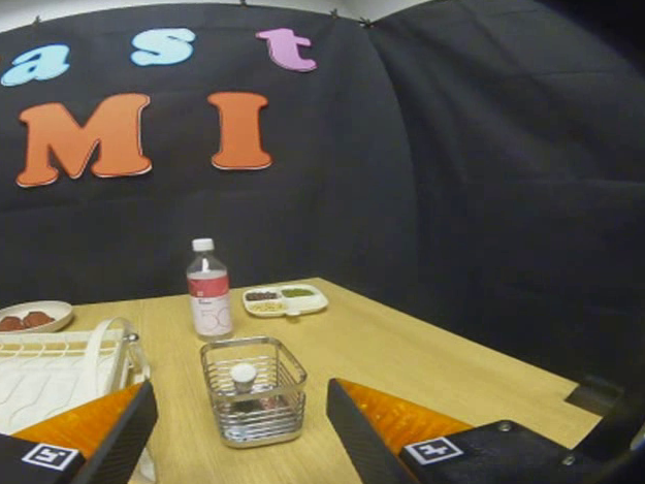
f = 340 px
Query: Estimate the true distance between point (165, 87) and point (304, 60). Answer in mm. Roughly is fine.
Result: 419 mm
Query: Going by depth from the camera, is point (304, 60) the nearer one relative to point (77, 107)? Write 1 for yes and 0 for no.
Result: 0
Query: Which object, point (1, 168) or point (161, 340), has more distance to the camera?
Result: point (1, 168)
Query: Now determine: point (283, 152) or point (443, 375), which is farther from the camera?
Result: point (283, 152)
